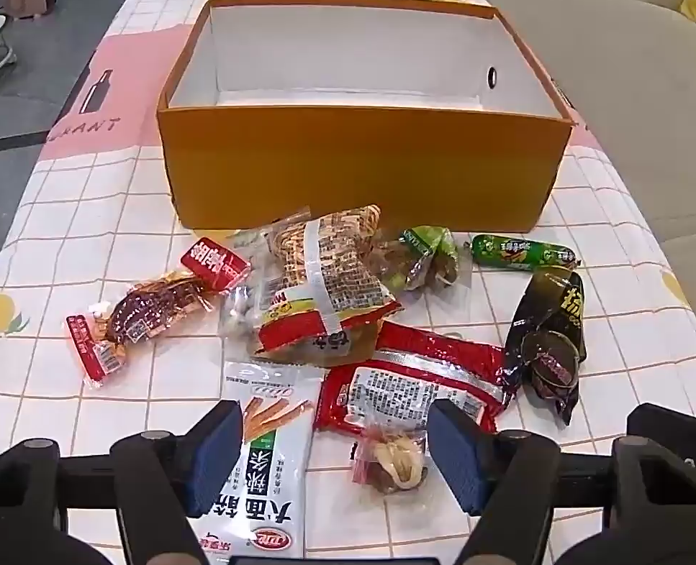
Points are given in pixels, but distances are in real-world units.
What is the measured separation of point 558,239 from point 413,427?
0.228 metres

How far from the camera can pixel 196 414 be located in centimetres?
31.8

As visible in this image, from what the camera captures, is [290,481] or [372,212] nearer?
[290,481]

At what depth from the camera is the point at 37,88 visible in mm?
1297

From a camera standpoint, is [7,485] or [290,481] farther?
[290,481]

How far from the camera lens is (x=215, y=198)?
1.285 ft

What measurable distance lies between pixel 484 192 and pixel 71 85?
135.2 cm

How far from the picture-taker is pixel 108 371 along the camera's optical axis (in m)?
0.320

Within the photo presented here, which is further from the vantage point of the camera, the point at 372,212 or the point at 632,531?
the point at 372,212

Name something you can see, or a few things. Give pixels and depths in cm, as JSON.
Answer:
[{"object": "white noodle-snack packet", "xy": [260, 480], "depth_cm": 28.4}, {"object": "red packet", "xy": [404, 387], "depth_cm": 31.2}, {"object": "checked tablecloth", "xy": [58, 236], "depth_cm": 40.5}, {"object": "orange box", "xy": [364, 164], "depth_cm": 37.1}]

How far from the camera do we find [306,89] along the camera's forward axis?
0.547 metres

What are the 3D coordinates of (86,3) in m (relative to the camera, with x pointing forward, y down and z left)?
(1.726, -1.103, 1.022)

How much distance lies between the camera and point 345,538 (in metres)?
0.276

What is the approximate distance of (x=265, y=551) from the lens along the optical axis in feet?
0.851

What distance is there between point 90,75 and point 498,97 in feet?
1.574

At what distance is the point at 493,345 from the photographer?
1.194 feet

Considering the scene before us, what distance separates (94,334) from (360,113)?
0.235m

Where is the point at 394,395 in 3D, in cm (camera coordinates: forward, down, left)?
(30.9, 6.6, -2.7)
